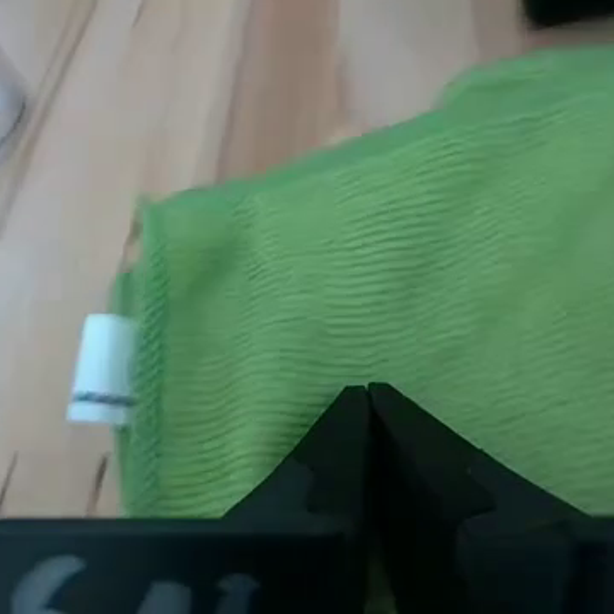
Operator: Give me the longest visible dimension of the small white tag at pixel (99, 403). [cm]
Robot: 2.5 centimetres.
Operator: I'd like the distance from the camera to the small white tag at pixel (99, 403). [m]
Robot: 0.125 metres.
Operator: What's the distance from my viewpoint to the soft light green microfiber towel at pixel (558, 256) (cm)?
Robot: 11.8 centimetres.
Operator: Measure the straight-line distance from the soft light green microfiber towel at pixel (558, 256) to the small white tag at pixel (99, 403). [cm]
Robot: 10.7 centimetres.
